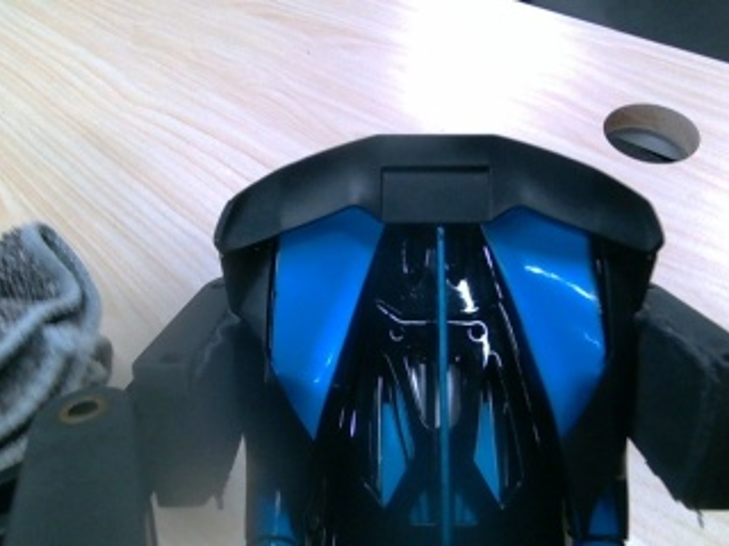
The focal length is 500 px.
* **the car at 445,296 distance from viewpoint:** 0.077 metres.
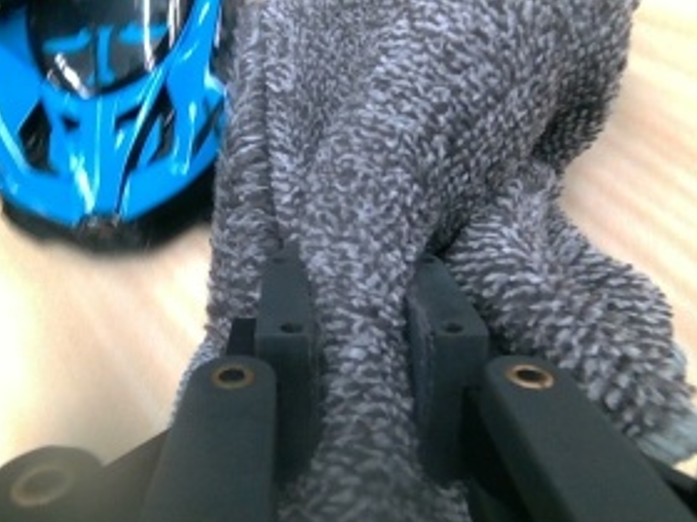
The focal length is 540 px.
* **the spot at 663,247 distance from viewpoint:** 0.127 metres.
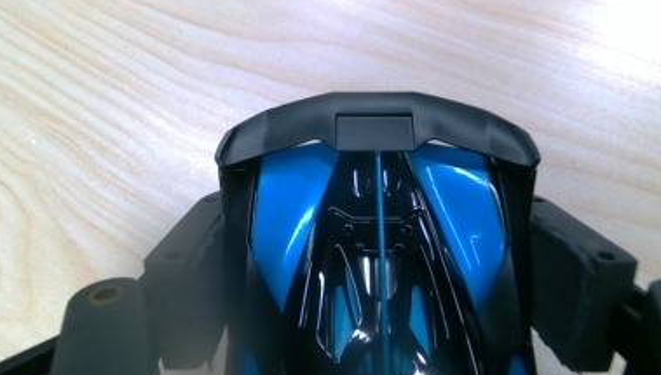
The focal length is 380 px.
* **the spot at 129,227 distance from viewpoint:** 0.126 metres.
